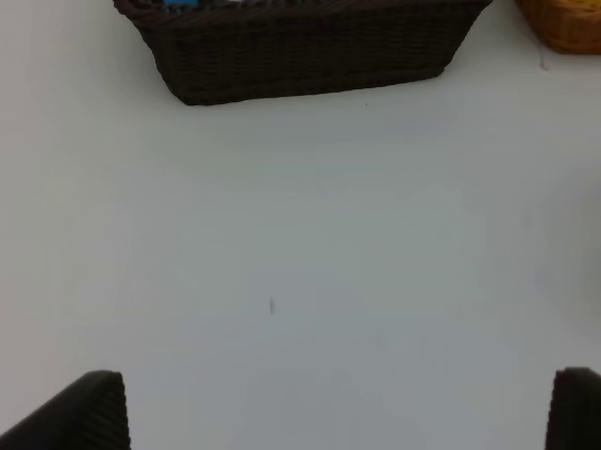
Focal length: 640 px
between point [181, 203] and point [95, 42] which is further from camera
Point [95, 42].
From where the camera stands, is point [279, 195] or point [164, 426] closer?
Point [164, 426].
What's the camera's distance to point [422, 439]?
37.7 cm.
From this vantage point, how far off is point [14, 49]?
57.2 cm.
How far does point [164, 426] sit from point [14, 49]?
37.1 cm.
How far is point [157, 184] from me, looking through this camera?
48.9 cm.
Point [181, 203] from point [95, 42], distance?
20.3 cm.
